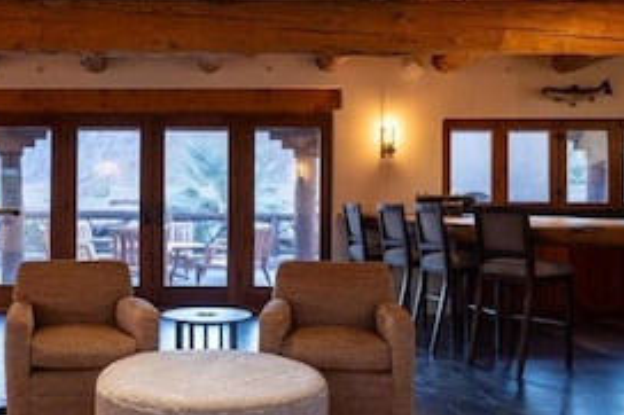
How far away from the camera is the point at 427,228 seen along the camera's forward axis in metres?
5.30

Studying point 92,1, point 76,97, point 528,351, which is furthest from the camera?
point 76,97

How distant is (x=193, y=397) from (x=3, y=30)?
117 inches

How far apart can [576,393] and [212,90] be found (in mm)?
4291

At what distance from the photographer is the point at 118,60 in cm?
678

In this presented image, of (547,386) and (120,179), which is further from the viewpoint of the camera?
(120,179)

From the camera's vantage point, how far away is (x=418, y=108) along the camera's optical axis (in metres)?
7.42

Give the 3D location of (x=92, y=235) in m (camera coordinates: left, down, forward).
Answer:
(2.31, 0.29, 6.91)

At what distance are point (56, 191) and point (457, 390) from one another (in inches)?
177

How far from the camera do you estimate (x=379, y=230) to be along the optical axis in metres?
6.17

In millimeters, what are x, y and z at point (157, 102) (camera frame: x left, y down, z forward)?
(1603, -1078, 6830)

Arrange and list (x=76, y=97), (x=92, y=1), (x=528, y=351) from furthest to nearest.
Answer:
(x=76, y=97) > (x=528, y=351) > (x=92, y=1)

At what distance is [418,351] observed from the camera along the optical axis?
5223mm

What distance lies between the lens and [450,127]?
295 inches

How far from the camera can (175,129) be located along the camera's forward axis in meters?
7.02

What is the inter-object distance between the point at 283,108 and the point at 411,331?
4110 millimetres

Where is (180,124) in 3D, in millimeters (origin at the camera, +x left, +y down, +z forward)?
(1401, -861, 7015)

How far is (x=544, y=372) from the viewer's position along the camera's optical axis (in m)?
4.77

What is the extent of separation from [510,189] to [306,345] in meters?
4.82

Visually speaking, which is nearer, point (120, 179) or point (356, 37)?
point (356, 37)

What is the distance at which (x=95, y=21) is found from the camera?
13.9ft

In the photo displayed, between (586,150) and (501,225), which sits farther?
(586,150)

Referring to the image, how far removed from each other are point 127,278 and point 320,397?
1.48 metres
